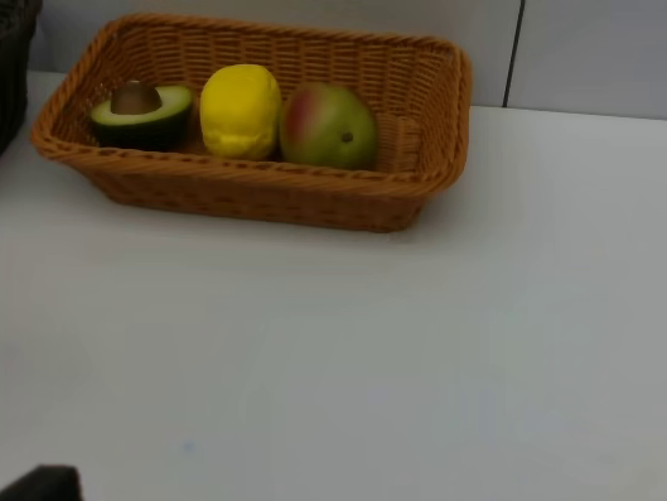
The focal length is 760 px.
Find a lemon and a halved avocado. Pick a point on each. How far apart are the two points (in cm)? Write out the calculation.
Lemon: at (242, 94), depth: about 51.8 cm
Halved avocado: at (158, 129), depth: about 54.3 cm
Difference in the image plane: about 6.6 cm
Depth difference = 54.3 - 51.8 = 2.5 cm
Distance = sqrt(difference in the image plane^2 + depth difference^2) = sqrt(6.6^2 + 2.5^2) = 7.1 cm
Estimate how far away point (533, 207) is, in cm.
55.6
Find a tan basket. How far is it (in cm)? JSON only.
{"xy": [412, 81], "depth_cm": 60.3}
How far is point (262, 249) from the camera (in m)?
0.52
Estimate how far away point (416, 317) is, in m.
0.48
